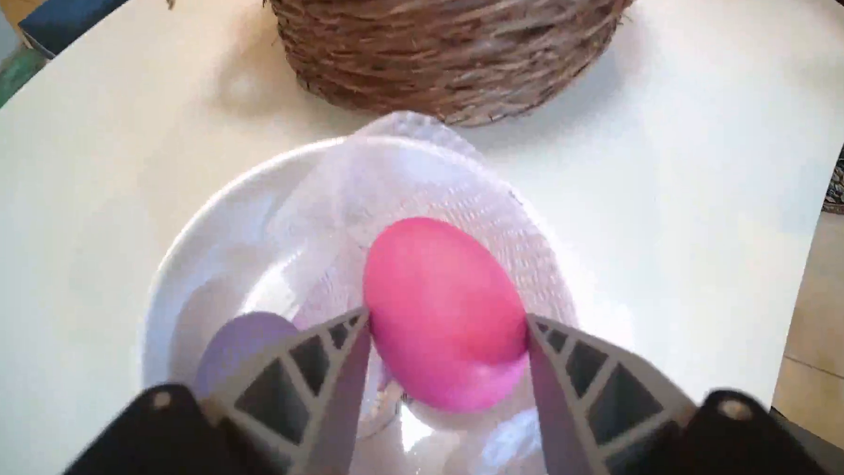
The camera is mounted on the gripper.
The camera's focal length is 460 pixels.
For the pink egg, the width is 1.6 inches.
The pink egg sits 4.5 inches from the camera.
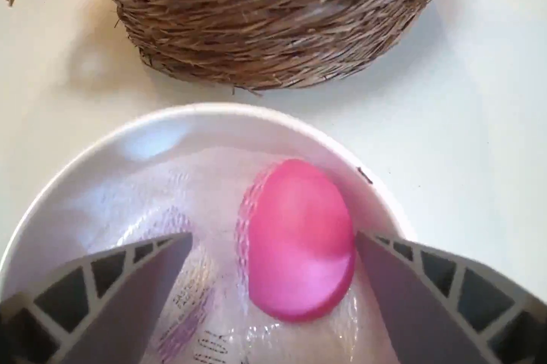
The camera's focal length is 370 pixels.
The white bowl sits 5.0 inches from the camera.
